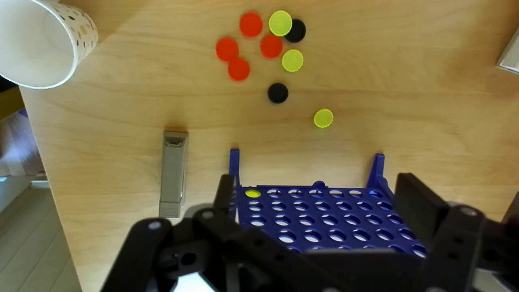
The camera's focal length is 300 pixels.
Imagine someone sliding the patterned paper cup over to the black chip at pixel (294, 37). Right or left, in the image? right
In the picture, is the yellow round plastic chip at pixel (292, 59) further left or further right than the patterned paper cup? right
Does the yellow round plastic chip at pixel (292, 59) have a width larger than 60 mm? Answer yes or no. No
